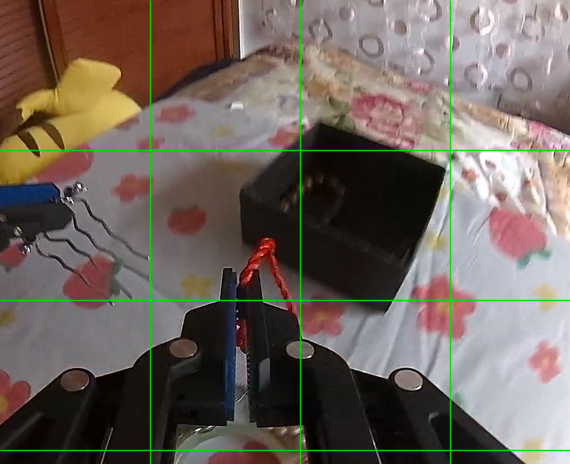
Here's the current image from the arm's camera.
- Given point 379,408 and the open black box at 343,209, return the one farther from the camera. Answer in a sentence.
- The farther one is the open black box at 343,209.
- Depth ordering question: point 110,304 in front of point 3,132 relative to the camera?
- yes
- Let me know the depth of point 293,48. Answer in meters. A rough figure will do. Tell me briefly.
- 1.25 m from the camera.
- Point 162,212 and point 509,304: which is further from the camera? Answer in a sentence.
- Point 162,212 is the more distant one.
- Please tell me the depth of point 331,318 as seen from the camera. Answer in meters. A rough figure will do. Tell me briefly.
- 0.24 m or so.
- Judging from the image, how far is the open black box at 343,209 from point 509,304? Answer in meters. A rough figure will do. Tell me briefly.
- 0.17 m
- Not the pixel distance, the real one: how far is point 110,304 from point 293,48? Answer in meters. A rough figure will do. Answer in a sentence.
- It comes to 1.30 m.
